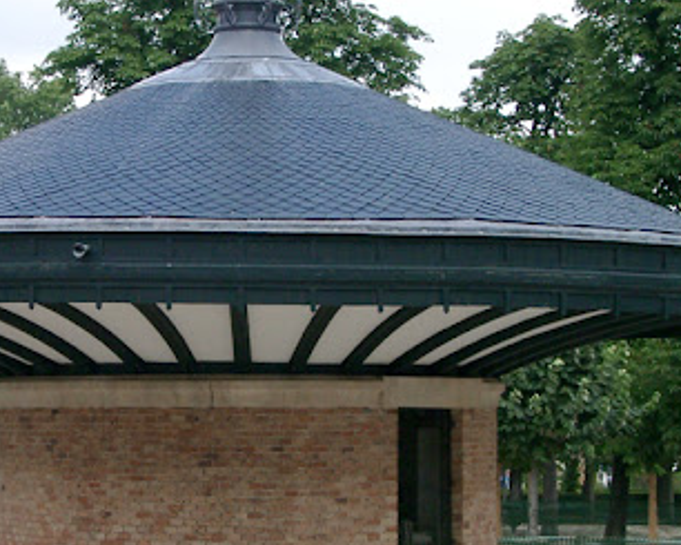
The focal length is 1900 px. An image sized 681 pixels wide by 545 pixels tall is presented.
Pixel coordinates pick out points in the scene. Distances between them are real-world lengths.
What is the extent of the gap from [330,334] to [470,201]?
197cm

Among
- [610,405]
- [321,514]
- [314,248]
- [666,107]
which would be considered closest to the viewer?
[314,248]

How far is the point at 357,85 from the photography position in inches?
958

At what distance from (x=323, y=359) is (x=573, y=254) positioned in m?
3.48

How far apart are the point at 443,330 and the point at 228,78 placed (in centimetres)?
547

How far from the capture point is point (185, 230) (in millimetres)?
16624

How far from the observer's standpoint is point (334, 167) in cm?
1960

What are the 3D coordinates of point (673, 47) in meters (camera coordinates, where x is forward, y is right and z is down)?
(51.01, 8.82, -5.97)

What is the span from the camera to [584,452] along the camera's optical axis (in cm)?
4075

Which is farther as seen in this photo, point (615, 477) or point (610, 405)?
point (615, 477)

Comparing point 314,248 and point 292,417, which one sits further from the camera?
point 292,417

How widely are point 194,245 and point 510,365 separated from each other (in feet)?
22.5

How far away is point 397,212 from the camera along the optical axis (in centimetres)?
1784

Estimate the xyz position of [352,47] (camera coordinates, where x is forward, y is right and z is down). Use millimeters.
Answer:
(53344, 340, -6294)

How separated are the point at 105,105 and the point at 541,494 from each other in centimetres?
4977

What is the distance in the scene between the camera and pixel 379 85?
53.6 meters

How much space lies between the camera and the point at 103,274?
1648cm

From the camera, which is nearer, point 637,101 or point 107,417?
point 107,417

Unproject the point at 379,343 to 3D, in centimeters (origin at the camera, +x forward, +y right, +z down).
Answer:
(1961, 40, 73)

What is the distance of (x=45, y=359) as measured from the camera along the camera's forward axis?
20558 millimetres

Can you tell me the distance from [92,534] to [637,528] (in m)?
42.8

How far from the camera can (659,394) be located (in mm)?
46254

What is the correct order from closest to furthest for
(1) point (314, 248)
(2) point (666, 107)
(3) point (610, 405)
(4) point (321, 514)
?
1. (1) point (314, 248)
2. (4) point (321, 514)
3. (3) point (610, 405)
4. (2) point (666, 107)
